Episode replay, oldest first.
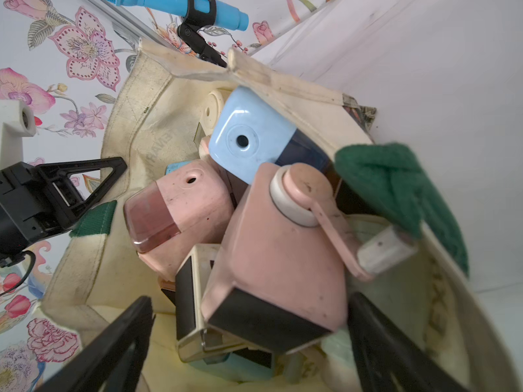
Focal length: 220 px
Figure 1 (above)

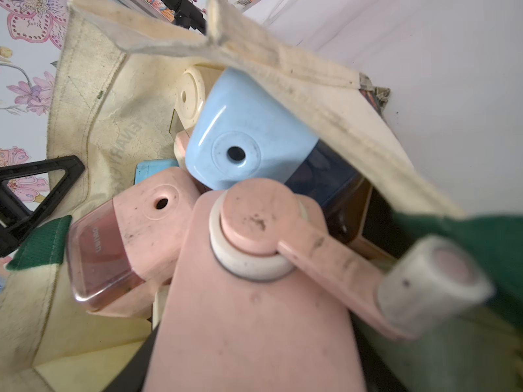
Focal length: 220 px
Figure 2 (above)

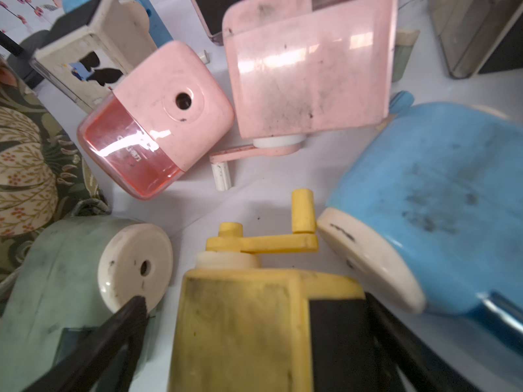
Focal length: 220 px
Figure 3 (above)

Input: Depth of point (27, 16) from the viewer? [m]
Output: Point (27, 16) lies at roughly 0.435 meters from the camera.
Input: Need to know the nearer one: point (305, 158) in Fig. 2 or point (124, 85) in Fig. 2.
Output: Of point (305, 158) in Fig. 2 and point (124, 85) in Fig. 2, the camera is closer to point (305, 158) in Fig. 2.
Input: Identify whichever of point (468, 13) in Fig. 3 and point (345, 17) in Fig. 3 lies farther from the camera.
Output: As for point (468, 13) in Fig. 3 and point (345, 17) in Fig. 3, the farther away is point (468, 13) in Fig. 3.
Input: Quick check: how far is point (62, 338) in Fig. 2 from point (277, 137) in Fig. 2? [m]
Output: Straight-line distance, point (62, 338) in Fig. 2 to point (277, 137) in Fig. 2: 0.188 meters.
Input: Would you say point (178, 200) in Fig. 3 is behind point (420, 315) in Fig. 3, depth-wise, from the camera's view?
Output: Yes.
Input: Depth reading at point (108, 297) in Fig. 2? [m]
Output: The distance between the lens and point (108, 297) in Fig. 2 is 0.109 meters.
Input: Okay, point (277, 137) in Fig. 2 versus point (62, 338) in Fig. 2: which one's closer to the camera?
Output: In the depth comparison of point (277, 137) in Fig. 2 and point (62, 338) in Fig. 2, the closer one is point (277, 137) in Fig. 2.
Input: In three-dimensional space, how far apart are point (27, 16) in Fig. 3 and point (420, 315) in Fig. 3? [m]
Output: The straight-line distance between point (27, 16) in Fig. 3 and point (420, 315) in Fig. 3 is 0.797 meters.
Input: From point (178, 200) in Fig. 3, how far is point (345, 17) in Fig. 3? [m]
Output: The distance from point (178, 200) in Fig. 3 to point (345, 17) in Fig. 3 is 0.145 meters.
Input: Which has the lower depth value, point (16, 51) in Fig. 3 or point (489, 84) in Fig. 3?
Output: Between point (16, 51) in Fig. 3 and point (489, 84) in Fig. 3, the one more in the foreground is point (489, 84) in Fig. 3.
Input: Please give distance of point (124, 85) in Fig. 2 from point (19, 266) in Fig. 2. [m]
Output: The actual distance between point (124, 85) in Fig. 2 and point (19, 266) in Fig. 2 is close to 0.150 meters.
